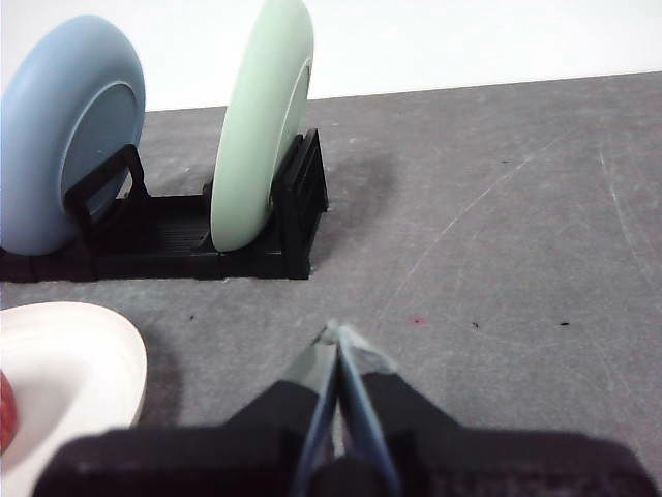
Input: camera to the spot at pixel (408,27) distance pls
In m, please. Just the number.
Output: 0.689
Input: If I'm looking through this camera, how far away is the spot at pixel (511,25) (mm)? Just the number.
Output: 670
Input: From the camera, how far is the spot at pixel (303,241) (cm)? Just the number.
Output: 35.3
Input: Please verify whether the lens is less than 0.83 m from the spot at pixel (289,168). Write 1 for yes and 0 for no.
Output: 1
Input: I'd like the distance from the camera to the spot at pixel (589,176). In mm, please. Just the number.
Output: 441
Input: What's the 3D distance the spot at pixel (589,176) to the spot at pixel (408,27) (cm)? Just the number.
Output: 38.1
